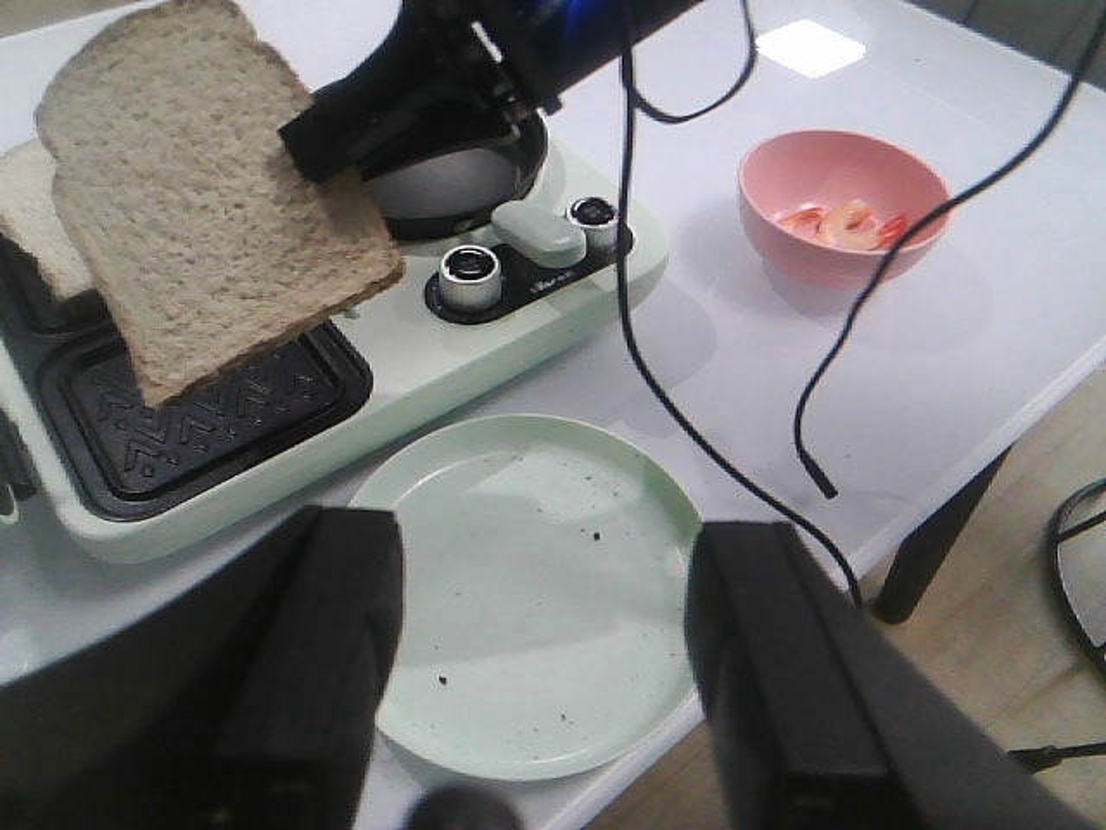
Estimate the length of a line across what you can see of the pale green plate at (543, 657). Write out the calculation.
Actual size ≈ 17.9 cm
Edges: (514, 415), (556, 775)
Apparent size = √((556 − 514)² + (775 − 415)²) = 362 px
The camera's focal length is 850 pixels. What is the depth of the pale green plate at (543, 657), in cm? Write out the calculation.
Depth = focal length × actual size / apparent size = 850 × 17.9 / 362 = 42.0 cm
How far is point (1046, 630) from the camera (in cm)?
126.8
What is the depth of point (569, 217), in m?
0.484
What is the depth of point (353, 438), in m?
0.410
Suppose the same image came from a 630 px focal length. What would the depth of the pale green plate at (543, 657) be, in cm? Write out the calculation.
Depth = focal length × actual size / apparent size = 630 × 17.9 / 362 = 31.2 cm
